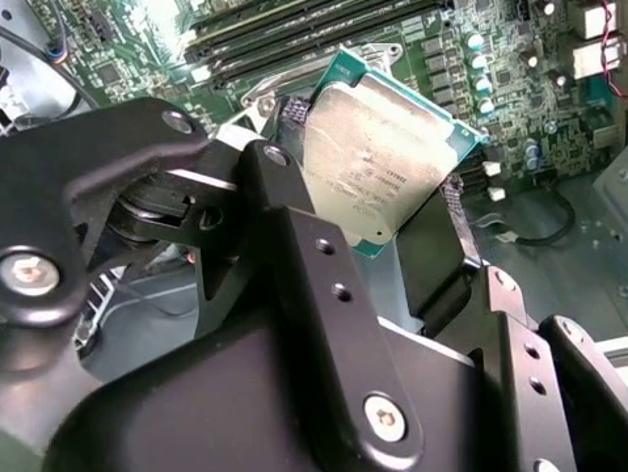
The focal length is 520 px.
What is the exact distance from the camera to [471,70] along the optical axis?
31.0 cm

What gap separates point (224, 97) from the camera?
33.1 centimetres

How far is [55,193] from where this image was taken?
0.075 meters

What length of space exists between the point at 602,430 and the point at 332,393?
0.237ft

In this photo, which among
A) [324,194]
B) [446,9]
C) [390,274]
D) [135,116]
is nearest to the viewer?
[135,116]

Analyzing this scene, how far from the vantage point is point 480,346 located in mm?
104

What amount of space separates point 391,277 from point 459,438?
0.855ft

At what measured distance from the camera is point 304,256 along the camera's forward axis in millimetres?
88

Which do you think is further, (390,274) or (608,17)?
(390,274)

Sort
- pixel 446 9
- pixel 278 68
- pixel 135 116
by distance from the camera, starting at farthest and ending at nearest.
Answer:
pixel 278 68
pixel 446 9
pixel 135 116

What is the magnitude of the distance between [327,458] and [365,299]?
0.096 ft

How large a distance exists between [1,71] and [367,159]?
0.814 ft

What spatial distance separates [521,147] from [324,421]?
1.030 feet

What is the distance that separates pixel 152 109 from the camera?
107 mm

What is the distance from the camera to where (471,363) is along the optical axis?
9.8 cm

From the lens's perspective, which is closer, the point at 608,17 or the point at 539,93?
the point at 608,17

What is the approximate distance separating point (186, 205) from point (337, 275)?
4.2 cm

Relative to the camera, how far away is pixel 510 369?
0.091 metres

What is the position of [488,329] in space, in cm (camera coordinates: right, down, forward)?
(3.6, 2.0, 10.6)

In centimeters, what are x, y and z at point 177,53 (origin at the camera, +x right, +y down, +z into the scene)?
(-8.1, -10.8, 31.6)

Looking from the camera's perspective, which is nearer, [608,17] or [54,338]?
[54,338]

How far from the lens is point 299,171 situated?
12.0cm

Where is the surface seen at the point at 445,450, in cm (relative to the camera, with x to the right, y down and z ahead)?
(2.0, 3.2, 7.5)
